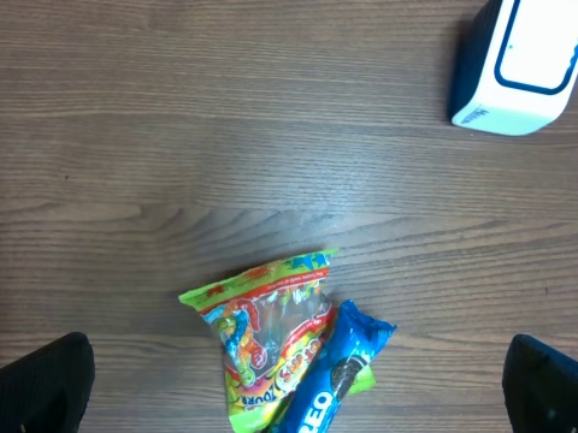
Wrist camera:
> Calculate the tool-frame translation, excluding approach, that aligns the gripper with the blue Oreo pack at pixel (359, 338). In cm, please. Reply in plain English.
The sideways and vertical offset from the gripper's axis to the blue Oreo pack at pixel (359, 338) is 5.7 cm to the right and 17.1 cm down.
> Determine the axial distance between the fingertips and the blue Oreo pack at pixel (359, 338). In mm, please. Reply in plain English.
The along-axis distance from the fingertips to the blue Oreo pack at pixel (359, 338) works out to 188 mm.
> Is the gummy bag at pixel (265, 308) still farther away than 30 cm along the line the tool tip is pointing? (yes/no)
No.
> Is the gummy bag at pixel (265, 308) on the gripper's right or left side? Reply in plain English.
To bring the tool in line with the gummy bag at pixel (265, 308), nudge it left.
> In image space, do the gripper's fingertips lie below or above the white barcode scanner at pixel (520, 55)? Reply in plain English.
In the picture, the gripper's fingertips are below the white barcode scanner at pixel (520, 55).
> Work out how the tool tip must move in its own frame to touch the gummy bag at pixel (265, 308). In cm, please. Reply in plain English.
In the gripper frame, the offset from the fingertips to the gummy bag at pixel (265, 308) is 2.3 cm to the left, 14.1 cm down and 19.1 cm forward.
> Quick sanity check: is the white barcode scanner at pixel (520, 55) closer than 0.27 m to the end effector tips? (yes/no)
No.
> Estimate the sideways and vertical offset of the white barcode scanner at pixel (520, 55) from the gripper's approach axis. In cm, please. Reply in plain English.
In the gripper's own frame, pointing the fingers straight at the white barcode scanner at pixel (520, 55) calls for a shift of 20.1 cm to the right and 5.0 cm up.
